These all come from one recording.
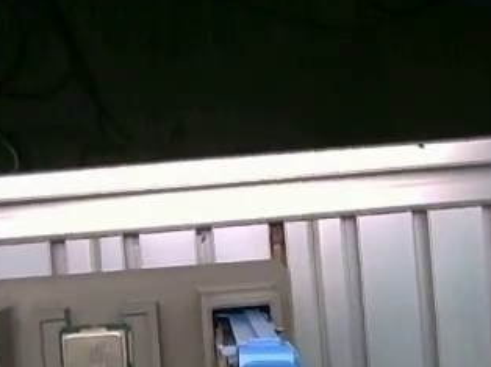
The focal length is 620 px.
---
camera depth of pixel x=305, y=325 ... 34 centimetres.
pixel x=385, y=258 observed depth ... 34 centimetres.
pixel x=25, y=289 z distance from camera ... 32 centimetres.
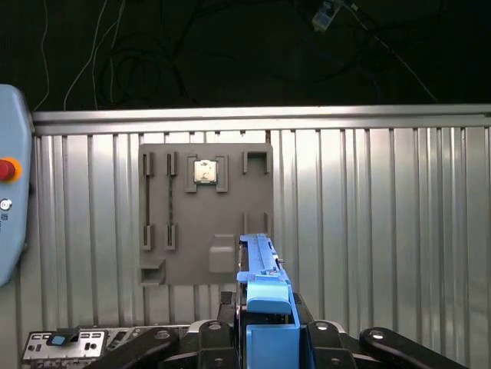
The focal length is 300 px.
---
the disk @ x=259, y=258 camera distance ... 17 centimetres.
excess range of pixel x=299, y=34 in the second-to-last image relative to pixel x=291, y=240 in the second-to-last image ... 87 centimetres.
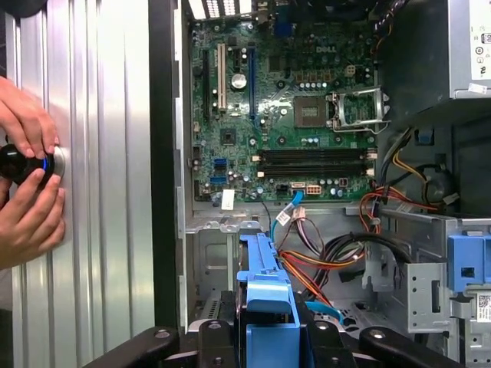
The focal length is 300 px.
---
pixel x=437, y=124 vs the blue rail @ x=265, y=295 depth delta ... 26 centimetres.
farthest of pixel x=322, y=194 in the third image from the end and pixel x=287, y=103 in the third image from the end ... Pixel x=287, y=103 in the third image from the end.
